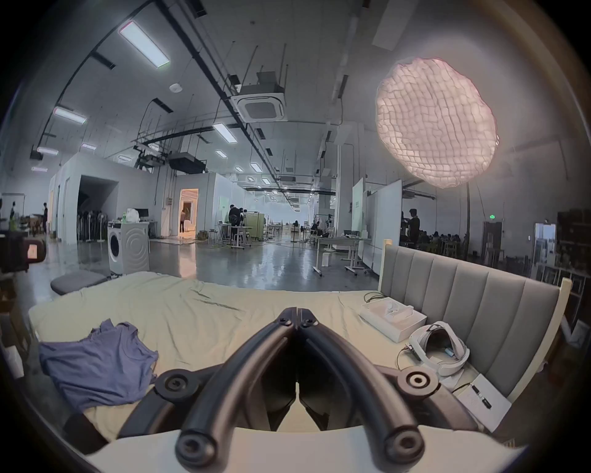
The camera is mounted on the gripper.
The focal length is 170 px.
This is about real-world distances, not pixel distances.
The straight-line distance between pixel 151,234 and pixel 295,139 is 7.41 meters.
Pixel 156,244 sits 4.69 meters from the camera.
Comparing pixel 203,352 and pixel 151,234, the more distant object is pixel 151,234.
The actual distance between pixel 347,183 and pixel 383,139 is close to 5.22 meters.
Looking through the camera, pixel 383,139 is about 1.04 meters away.
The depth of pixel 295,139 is 6.96 meters.
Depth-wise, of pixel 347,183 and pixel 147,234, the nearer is pixel 147,234.
